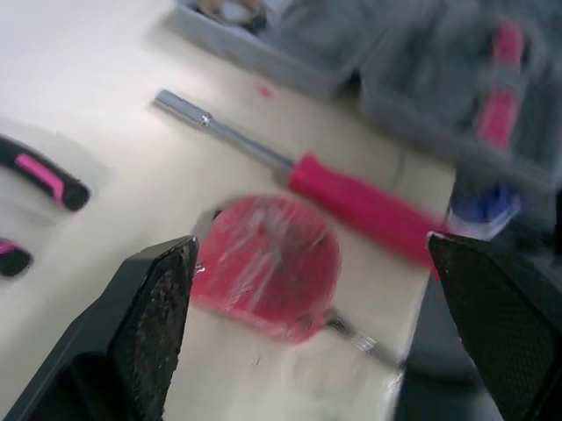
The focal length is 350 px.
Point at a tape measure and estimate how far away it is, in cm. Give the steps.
Pixel: (268, 266)
Opposite edges: (204, 238), (335, 286)
Size in pixels = √((335 − 204)² + (286 − 238)²) = 140 px
Actual size ≈ 5.6 cm
Depth = focal length × actual size / size in pixels = 350 × 5.6 / 140 = 14.0 cm
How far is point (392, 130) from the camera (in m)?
0.191
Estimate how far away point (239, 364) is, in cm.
12.9
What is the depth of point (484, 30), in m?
0.246
